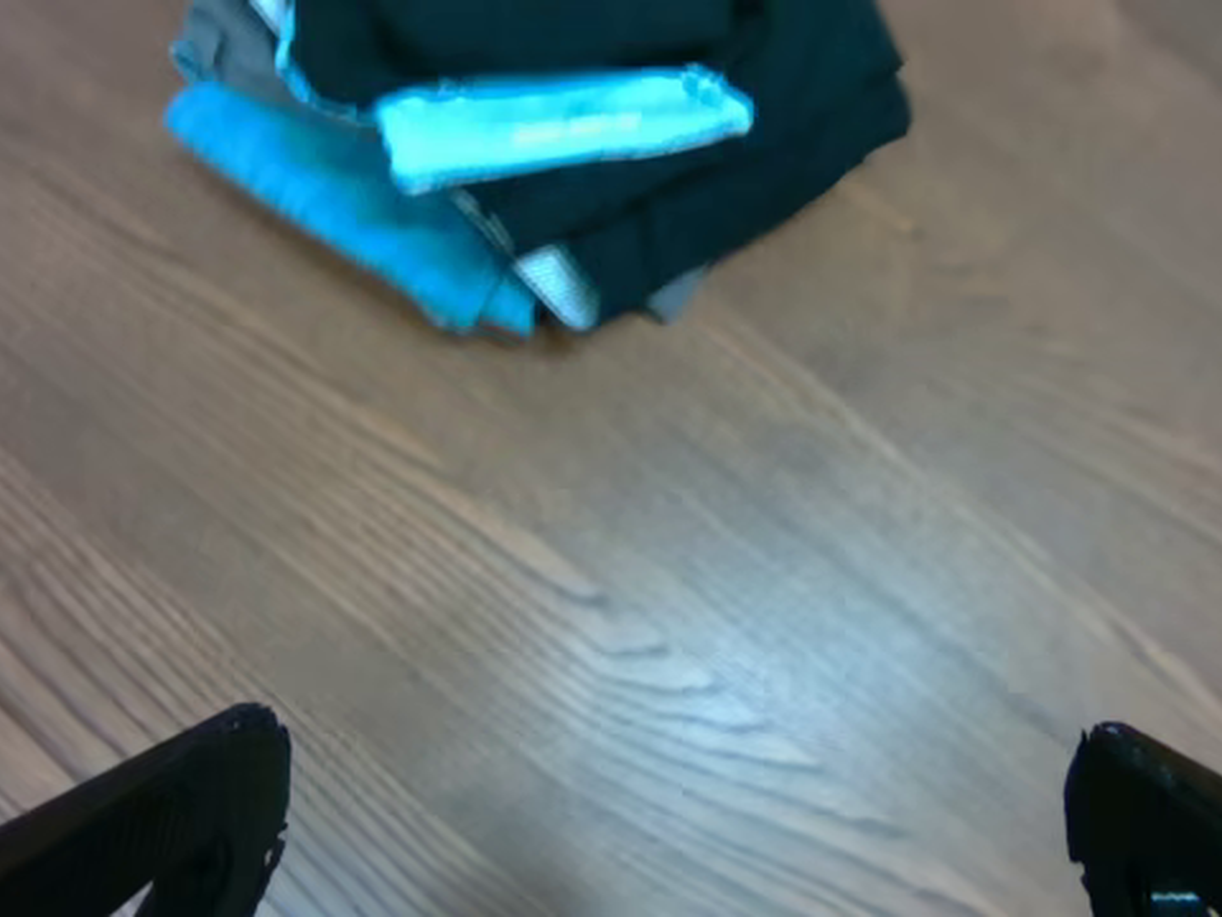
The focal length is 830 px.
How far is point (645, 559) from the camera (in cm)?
40.7
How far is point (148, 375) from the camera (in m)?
0.390
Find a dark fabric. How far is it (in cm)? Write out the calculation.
Pixel: (372, 47)
Endpoints: (294, 52), (726, 52)
Size in pixels = 726 - 294 = 432 px
Physical size ~ 18.3 cm
Depth = focal length * physical size / size in pixels = 830 * 18.3 / 432 = 35.2 cm
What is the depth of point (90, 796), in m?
0.069
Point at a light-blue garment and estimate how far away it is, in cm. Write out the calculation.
Pixel: (306, 164)
Endpoints: (200, 84), (533, 318)
Size in pixels = sqrt((533 - 200)**2 + (318 - 84)**2) = 407 px
Physical size ~ 19.3 cm
Depth = focal length * physical size / size in pixels = 830 * 19.3 / 407 = 39.4 cm
